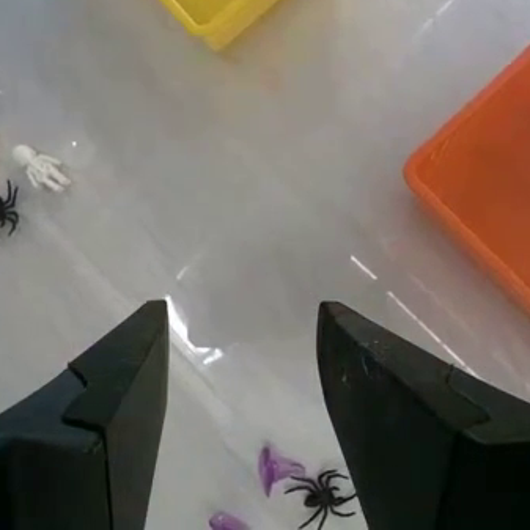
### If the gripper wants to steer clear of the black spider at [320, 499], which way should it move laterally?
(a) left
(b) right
a

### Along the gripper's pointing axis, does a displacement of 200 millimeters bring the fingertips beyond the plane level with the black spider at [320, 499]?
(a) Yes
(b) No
a

